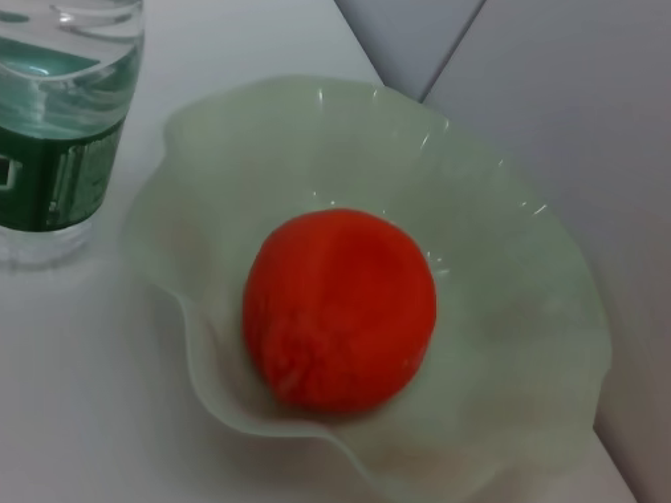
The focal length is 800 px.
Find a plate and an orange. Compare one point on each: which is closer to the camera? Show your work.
Plate: pixel (503, 248), depth ≈ 39.9 cm
Orange: pixel (341, 308), depth ≈ 30.7 cm
Compare the depths: 30.7 < 39.9
Closer to the camera: orange
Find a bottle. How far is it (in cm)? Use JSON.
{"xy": [44, 86], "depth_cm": 26.4}
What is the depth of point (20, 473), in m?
0.285
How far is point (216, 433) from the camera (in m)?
0.322
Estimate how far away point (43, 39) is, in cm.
25.2
